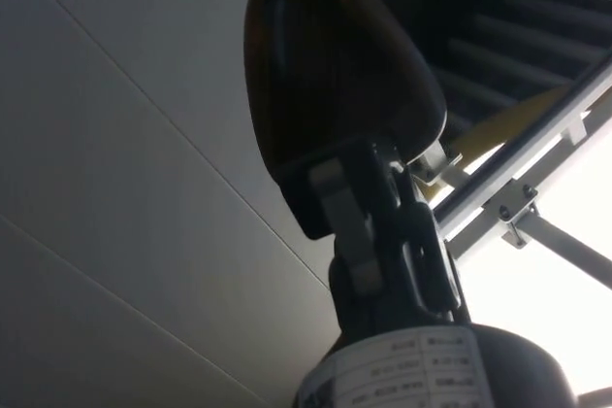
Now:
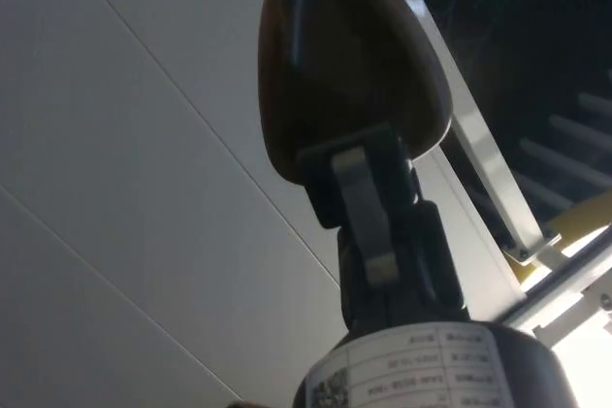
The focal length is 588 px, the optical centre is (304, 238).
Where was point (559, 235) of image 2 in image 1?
[460, 155]
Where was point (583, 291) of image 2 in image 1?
[483, 205]
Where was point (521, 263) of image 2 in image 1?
[427, 184]
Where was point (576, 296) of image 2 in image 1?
[477, 210]
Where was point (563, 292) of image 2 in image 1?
[465, 208]
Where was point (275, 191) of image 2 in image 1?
[191, 126]
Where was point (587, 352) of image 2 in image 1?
[488, 260]
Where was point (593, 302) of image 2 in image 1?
[492, 214]
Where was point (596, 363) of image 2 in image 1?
[496, 269]
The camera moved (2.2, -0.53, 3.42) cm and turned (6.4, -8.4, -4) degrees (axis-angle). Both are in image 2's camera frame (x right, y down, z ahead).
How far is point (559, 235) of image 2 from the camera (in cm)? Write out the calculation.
In image 1: (460, 155)
Lens distortion: small
Corrected for the turn = (460, 155) rotated by (-6.4, 8.4, 4) degrees = (558, 233)
Parallax in y = 233 − 235 = -2 px, too small to triangulate
Estimated depth ≈ 197.3 cm
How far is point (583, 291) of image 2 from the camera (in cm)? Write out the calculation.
In image 1: (483, 205)
Lens distortion: small
Corrected for the turn = (483, 205) rotated by (-6.4, 8.4, 4) degrees = (582, 287)
Parallax in y = 287 − 291 = -4 px, too small to triangulate
Estimated depth ≈ 170.5 cm
